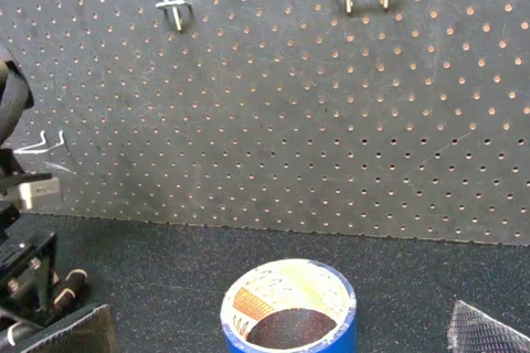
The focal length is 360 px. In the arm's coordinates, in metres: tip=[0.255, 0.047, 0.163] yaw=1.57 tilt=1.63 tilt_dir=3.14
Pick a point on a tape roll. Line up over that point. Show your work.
Tape roll: pixel (289, 328)
Going straight down, the gripper lands: below the picture
Gap right in the picture ≈ -0.021 m
Gap up in the picture ≈ 0.133 m
Picture right, in the arm's axes = (cos(yaw), sin(yaw)) = (cos(1.57), sin(1.57)) = (0.001, 1.000)
Picture up, in the arm's axes = (-sin(yaw), cos(yaw)) = (-1.000, 0.001)
Move = gap right · picture right + gap up · picture up = -0.021 · (0.001, 1.000) + 0.133 · (-1.000, 0.001) = (-0.133, -0.021) m
New position = tip + move = (0.255, 0.047) + (-0.133, -0.021) = (0.122, 0.026) m
Distance to move = √((-0.133)² + (-0.021)²) = 0.135 m
Already lined up (within 0.02 m)? 0.135 ≥ 0.02, so no
